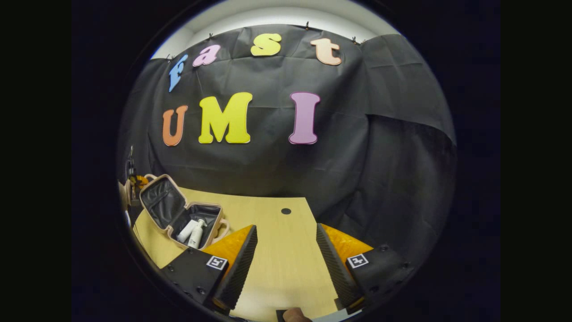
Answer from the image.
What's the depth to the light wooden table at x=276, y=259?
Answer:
47.1 cm
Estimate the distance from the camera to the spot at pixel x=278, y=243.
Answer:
56.0 cm
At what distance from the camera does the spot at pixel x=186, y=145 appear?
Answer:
77.5 cm
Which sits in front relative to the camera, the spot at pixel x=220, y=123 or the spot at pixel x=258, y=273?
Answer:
The spot at pixel x=258, y=273
